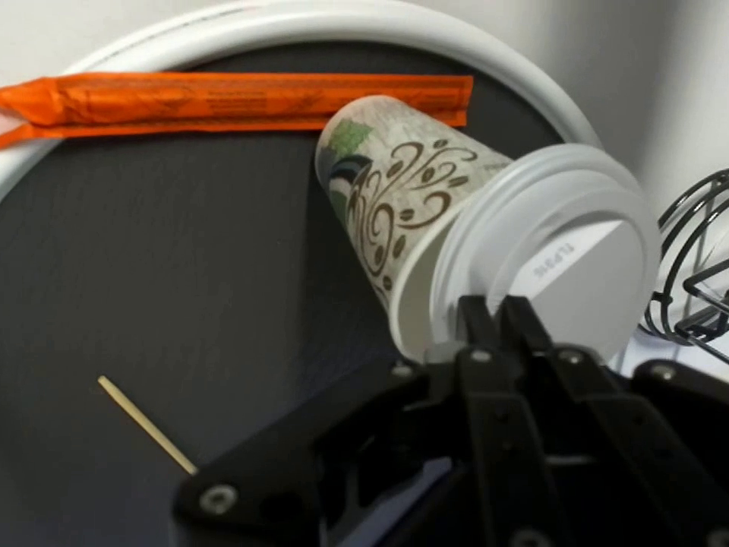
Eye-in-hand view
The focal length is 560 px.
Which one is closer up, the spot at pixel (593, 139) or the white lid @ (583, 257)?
the white lid @ (583, 257)

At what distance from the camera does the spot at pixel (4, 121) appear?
22.0 centimetres

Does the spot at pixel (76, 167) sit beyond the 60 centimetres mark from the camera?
no

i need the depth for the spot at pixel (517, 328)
14.7 centimetres

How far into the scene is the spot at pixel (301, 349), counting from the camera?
33.6 centimetres

